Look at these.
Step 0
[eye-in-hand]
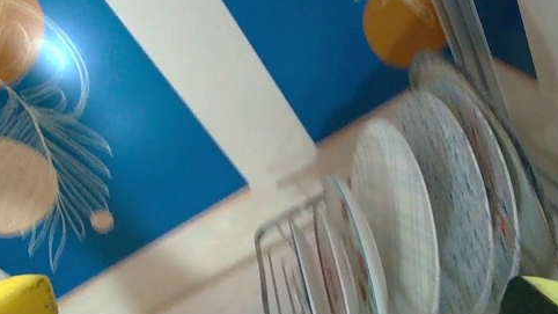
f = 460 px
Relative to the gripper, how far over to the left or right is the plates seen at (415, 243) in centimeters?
Right: 13.7 cm.
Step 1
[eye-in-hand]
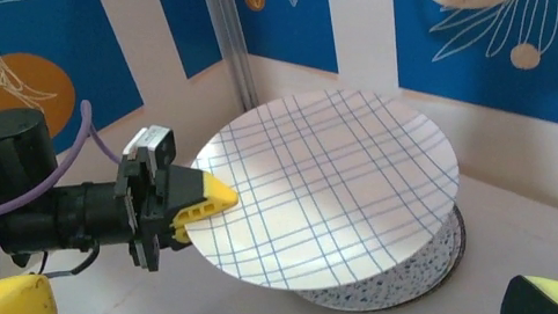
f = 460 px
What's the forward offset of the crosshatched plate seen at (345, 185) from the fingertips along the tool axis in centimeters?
Approx. 27.5 cm.
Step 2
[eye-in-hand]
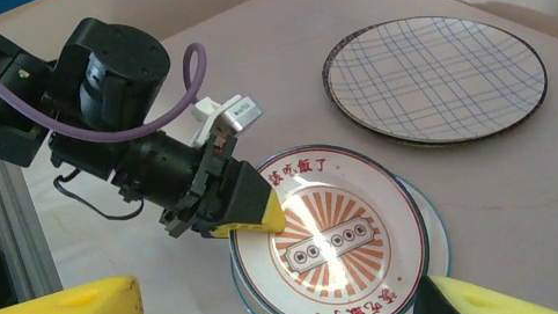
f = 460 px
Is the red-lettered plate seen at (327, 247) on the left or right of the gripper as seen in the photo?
Right.
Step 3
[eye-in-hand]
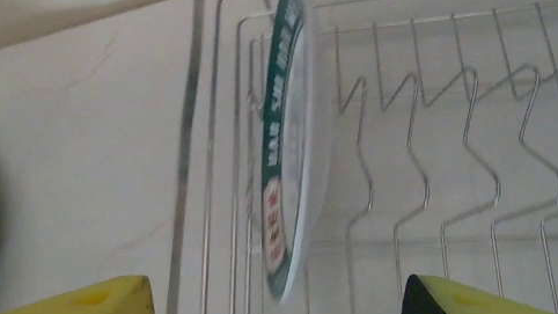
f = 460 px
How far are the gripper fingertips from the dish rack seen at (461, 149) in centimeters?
Approx. 27.8 cm.
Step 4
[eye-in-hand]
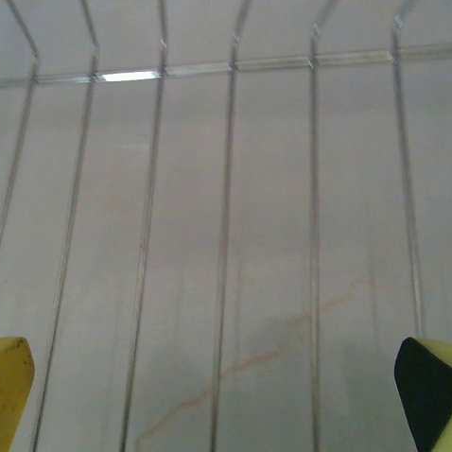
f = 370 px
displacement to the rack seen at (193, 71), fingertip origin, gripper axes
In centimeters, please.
Left: 1.1 cm / up: 5.8 cm / forward: 13.1 cm.
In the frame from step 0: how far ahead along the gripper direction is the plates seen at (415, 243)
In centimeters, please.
Approx. 28.9 cm.
